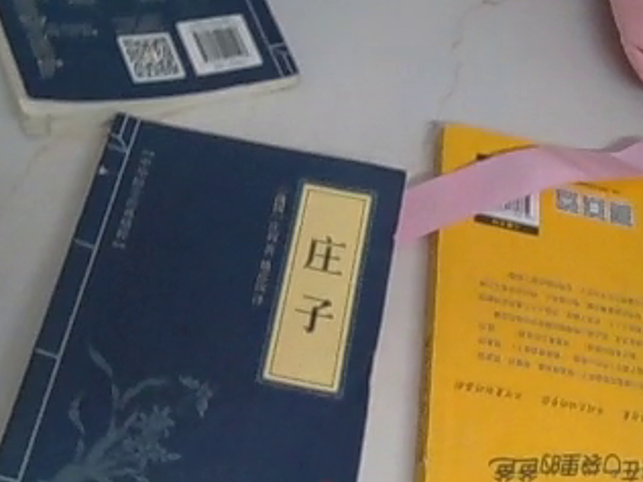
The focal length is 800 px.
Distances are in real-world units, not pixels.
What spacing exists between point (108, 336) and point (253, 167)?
99 millimetres

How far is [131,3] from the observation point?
388 mm

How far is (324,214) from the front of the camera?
1.157 feet

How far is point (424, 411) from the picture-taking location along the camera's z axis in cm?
33.8

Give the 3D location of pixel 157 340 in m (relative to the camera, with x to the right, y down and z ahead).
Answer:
(-0.065, 0.040, 0.315)

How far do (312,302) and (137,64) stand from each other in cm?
13.7

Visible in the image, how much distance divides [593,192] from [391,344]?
0.455 ft

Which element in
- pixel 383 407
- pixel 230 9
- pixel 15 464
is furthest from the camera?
pixel 230 9

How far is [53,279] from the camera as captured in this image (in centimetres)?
32.8

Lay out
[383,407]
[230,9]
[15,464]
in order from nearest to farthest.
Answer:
[15,464] → [383,407] → [230,9]

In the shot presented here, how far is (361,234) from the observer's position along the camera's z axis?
0.351 metres

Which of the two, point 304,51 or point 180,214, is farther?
point 304,51

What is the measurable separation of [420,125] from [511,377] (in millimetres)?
139

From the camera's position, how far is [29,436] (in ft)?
0.950

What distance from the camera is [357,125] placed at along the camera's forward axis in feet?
1.323

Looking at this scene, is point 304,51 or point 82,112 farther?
point 304,51

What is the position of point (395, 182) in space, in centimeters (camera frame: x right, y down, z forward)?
(3.3, -2.6, 36.2)

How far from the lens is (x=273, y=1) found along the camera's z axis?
42.3 cm

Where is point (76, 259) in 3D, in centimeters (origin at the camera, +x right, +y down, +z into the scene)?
(-9.8, 0.8, 32.4)

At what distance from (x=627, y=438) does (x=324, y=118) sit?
0.680ft

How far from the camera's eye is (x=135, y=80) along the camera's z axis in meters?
0.369

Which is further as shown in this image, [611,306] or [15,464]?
[611,306]
